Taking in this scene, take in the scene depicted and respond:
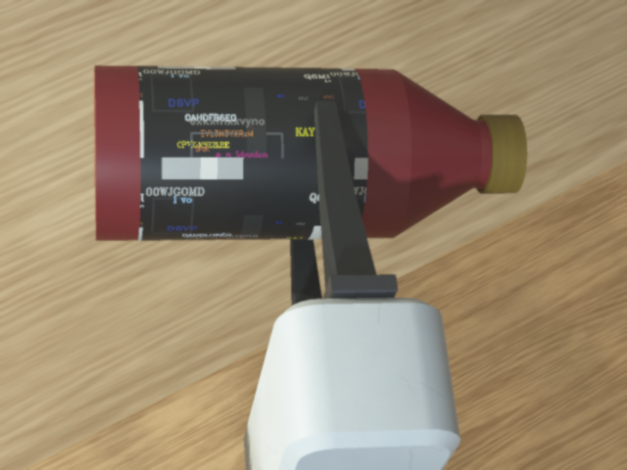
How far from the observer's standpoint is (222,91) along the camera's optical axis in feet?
1.549

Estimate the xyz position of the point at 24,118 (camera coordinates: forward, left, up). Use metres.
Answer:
(1.845, 0.393, 0.158)

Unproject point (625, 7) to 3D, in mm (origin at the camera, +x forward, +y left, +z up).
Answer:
(1944, -448, 327)

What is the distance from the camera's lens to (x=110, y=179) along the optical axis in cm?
46.0

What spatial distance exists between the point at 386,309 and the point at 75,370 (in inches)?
51.46

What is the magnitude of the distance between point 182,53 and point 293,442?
155.5cm

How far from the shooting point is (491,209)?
178.0 cm

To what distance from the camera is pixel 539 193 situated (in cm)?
179.2

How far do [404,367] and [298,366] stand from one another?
0.101 feet

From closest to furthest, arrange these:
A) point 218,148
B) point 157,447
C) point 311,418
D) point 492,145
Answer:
point 311,418 < point 218,148 < point 492,145 < point 157,447

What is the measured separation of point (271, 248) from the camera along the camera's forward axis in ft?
5.740

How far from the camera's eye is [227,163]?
46.5 cm

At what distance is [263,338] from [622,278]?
0.874 m

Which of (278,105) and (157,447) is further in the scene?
(157,447)

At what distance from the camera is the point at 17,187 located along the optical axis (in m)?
1.792

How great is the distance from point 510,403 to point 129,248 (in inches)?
39.39

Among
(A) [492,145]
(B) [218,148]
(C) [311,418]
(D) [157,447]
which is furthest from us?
(D) [157,447]

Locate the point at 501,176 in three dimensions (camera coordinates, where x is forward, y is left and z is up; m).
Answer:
(0.502, -0.069, 0.022)

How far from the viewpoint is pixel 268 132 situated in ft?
1.535

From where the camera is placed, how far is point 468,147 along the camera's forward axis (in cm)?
49.5

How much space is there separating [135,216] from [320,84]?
0.080 m

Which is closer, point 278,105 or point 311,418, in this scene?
point 311,418
